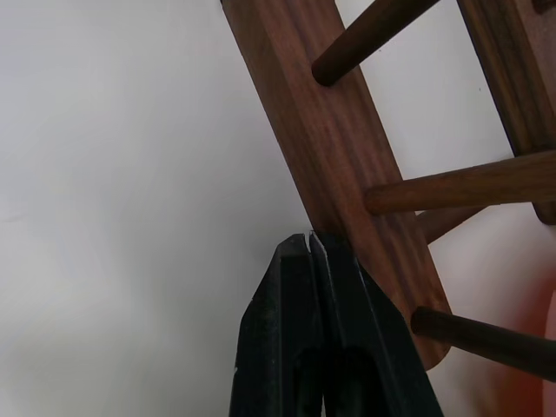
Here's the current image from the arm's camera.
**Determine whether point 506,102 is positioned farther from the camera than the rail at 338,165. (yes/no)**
yes

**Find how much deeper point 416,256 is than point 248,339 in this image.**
~0.045 m

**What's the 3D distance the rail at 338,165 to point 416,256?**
~0.038 m

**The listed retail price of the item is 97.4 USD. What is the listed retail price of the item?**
97.4 USD

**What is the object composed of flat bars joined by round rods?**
A wooden rack

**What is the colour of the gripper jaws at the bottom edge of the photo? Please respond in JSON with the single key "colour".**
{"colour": "black"}

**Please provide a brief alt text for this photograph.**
Gripper beside a wooden rack on a pale surface

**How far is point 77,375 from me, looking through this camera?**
~0.088 m

